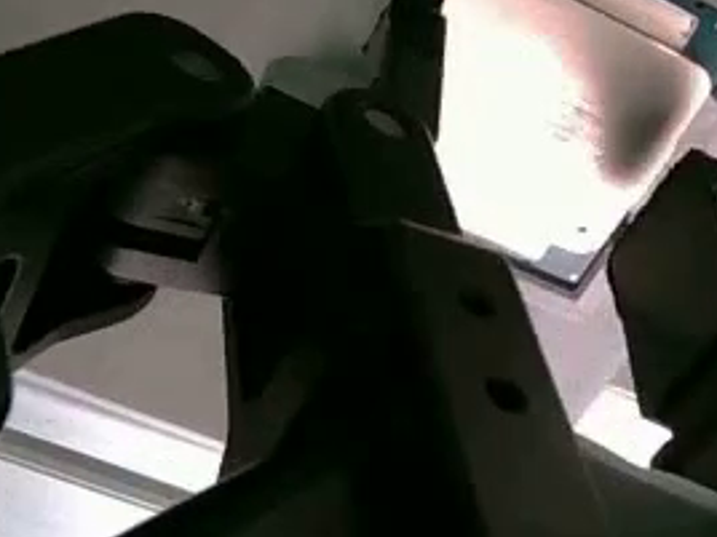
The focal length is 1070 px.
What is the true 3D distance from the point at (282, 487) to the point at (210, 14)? 114 mm
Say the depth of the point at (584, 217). 169 mm
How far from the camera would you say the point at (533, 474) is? 74 mm
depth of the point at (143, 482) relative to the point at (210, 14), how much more 78 mm
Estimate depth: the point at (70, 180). 94 mm
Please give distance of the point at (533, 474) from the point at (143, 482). 190 mm
